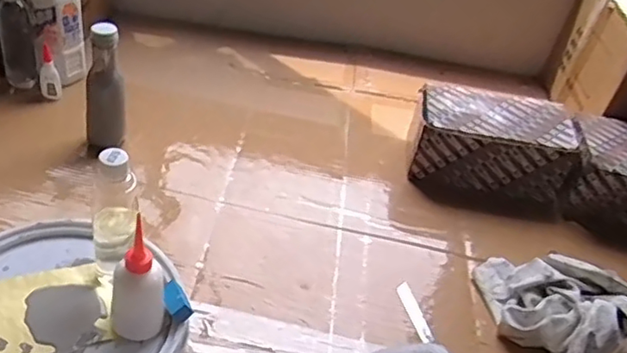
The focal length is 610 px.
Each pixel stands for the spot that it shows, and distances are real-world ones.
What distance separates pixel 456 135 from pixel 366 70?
0.410m

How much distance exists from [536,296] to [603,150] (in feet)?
0.986

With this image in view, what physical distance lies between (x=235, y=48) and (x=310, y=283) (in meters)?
0.718

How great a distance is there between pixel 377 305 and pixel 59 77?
728mm

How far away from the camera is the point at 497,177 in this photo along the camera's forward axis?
1.079 meters

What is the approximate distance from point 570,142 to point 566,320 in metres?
0.352

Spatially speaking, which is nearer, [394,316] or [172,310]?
[172,310]

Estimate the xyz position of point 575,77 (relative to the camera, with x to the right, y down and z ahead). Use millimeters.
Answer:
(498, -189, 1320)

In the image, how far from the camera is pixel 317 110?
50.07 inches

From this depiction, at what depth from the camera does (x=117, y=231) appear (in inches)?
27.58

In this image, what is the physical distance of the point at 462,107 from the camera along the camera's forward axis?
3.574ft

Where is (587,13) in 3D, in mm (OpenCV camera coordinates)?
(519, -313, 1330)

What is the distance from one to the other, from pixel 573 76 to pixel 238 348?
36.90 inches

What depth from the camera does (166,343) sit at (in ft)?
2.224

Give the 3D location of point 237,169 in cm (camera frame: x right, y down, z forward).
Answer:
(-13.2, -1.0, 102.7)

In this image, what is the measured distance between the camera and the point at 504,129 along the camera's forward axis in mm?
1056

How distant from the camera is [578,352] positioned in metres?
0.762

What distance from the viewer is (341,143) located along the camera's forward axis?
1168mm

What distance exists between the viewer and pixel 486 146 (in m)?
1.046
